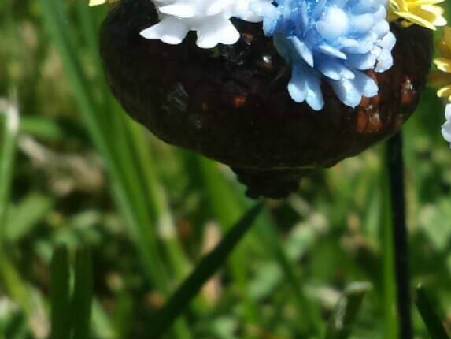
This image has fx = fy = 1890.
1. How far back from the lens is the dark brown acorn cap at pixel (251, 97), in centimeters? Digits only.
15
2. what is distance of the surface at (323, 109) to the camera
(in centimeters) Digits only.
15
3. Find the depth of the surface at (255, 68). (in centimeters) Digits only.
15
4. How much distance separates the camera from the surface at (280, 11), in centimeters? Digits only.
15
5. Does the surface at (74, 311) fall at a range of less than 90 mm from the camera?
No.
